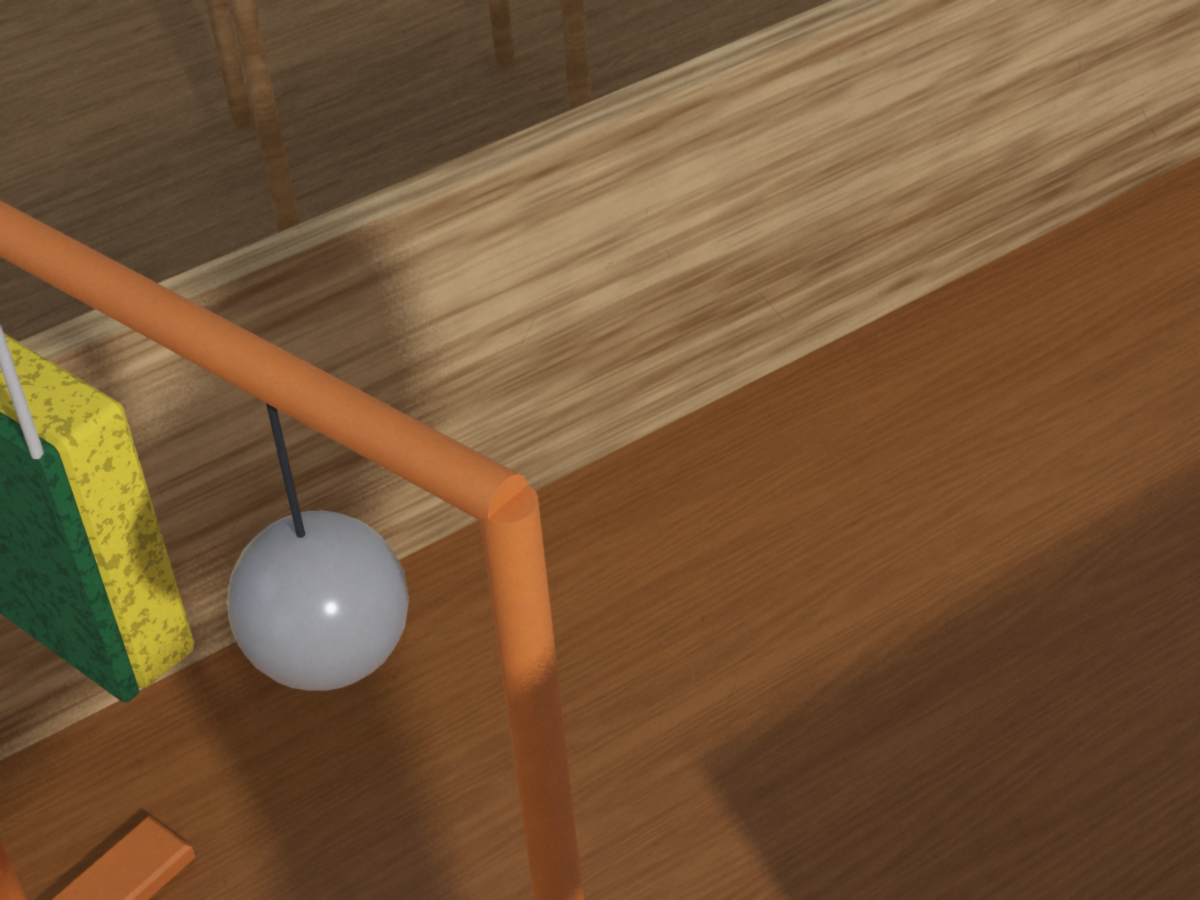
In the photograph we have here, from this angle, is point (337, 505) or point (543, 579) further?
point (337, 505)

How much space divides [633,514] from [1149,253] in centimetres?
38.0

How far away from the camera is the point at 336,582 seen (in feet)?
1.477

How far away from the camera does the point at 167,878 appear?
0.896m

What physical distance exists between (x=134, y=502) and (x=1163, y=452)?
2.195 feet

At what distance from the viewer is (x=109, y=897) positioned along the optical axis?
0.880m

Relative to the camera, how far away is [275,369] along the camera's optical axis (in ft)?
1.356

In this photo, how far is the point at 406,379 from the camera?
97.5 cm

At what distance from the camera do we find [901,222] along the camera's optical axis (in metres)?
1.132

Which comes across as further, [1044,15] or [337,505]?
[1044,15]

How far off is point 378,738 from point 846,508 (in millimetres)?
280

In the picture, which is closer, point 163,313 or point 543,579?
point 543,579

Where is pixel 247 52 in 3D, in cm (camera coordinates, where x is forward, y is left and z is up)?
(222.0, 39.8, 44.9)

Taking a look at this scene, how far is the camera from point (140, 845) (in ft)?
2.955

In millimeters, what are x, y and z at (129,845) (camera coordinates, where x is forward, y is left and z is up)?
(901, 216, -181)

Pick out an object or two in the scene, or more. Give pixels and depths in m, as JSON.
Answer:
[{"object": "sponge", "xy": [84, 535], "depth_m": 0.554}]

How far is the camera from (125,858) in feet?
2.939

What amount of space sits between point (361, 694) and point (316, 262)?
22.0 centimetres
